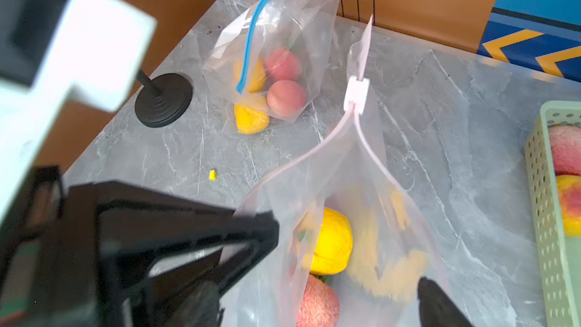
What is the current distance between the fingertips and the peach near column 573, row 143, in inches? Digits only.
16.3
